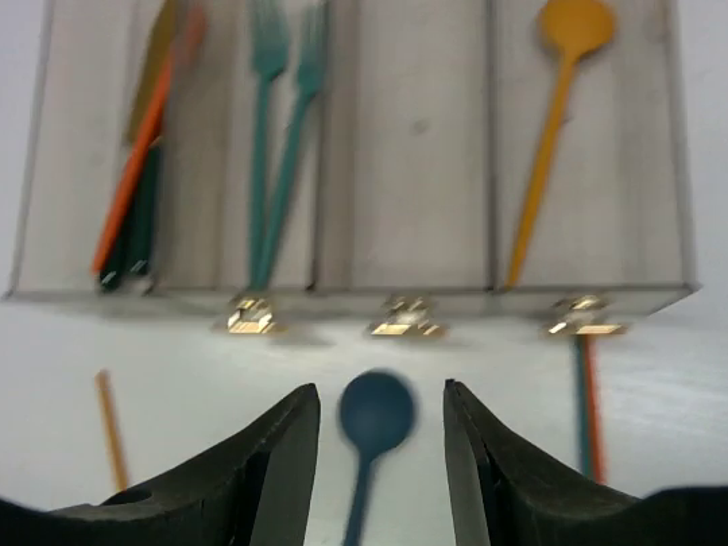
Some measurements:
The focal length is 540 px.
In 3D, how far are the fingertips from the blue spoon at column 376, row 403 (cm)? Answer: 12.8 centimeters
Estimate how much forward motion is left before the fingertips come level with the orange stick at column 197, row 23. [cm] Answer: 28.1 centimeters
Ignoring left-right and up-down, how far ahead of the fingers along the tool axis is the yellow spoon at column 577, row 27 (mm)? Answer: 221 millimeters
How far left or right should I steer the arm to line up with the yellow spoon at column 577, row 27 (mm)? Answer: Right: 101 millimeters
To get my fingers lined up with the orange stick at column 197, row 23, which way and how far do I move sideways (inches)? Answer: Left: 4.8 inches
